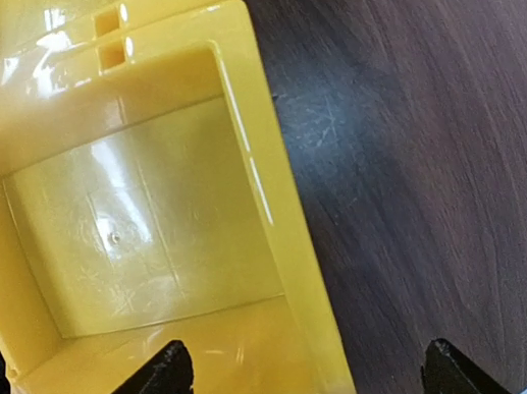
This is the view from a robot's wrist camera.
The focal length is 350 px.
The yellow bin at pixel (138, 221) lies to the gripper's left.
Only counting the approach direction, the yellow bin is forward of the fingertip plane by 7 centimetres.
